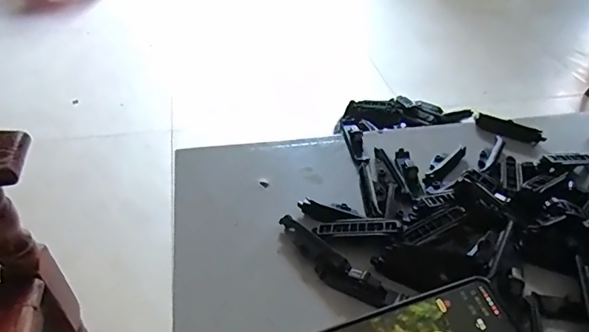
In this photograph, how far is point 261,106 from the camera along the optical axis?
195.2cm

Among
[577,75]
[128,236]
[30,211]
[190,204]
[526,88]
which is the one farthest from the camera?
[526,88]

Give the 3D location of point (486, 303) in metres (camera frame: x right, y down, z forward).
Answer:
(0.142, 0.102, 0.335)

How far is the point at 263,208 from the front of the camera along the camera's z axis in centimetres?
45.4

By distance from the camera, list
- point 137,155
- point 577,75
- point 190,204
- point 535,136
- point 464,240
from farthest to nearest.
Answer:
point 577,75
point 137,155
point 535,136
point 190,204
point 464,240

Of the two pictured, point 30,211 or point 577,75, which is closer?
point 30,211

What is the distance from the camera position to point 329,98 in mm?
2029

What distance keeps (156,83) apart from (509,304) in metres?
1.680

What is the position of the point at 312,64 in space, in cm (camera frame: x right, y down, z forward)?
(8.4, -47.3, 211.0)

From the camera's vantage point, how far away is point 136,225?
1.304 metres

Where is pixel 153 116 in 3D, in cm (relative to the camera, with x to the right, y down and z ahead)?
(-52.3, -18.4, 167.9)

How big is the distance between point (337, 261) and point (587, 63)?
2.131 meters

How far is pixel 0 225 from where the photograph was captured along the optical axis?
2.013 feet

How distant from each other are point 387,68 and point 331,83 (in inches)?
10.47

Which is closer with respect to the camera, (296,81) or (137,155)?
(137,155)

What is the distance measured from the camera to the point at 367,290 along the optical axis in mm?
371

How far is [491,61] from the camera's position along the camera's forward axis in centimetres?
232.4

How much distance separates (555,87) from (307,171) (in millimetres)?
1966

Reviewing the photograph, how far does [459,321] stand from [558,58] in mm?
2551

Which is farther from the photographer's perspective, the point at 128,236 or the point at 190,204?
the point at 128,236

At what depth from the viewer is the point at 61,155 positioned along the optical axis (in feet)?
4.358

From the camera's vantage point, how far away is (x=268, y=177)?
484 millimetres

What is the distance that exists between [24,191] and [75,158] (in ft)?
0.654
